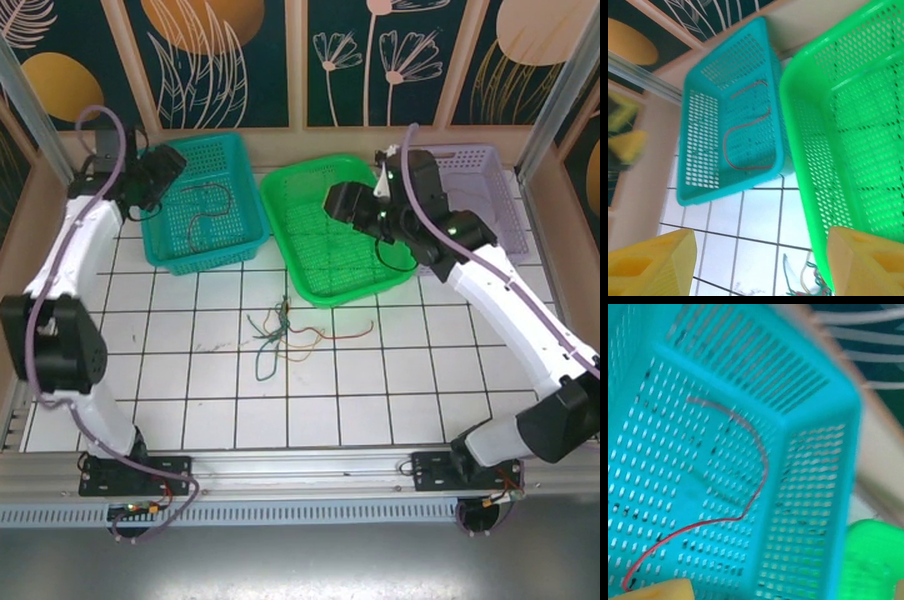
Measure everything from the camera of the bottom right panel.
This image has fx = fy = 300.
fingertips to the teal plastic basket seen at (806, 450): 0.288 m
